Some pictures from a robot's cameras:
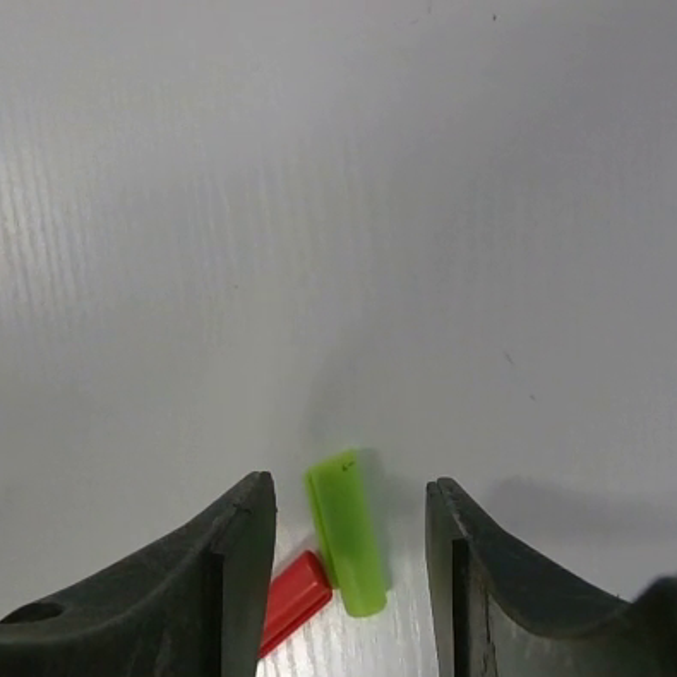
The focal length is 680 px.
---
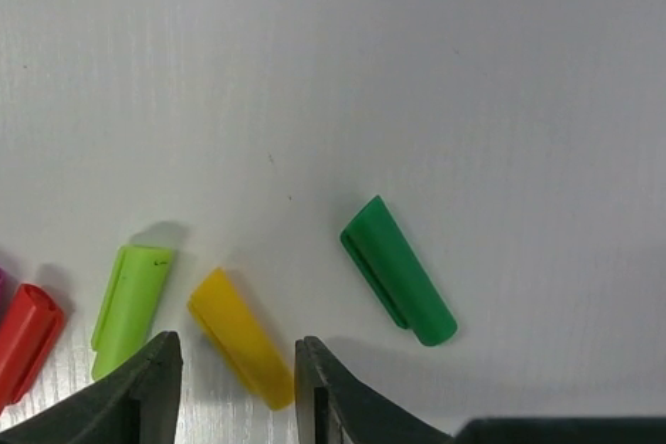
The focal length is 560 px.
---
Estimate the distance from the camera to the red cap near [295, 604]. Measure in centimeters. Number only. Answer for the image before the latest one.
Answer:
17.1
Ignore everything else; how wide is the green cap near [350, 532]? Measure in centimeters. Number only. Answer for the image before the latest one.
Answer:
1.5
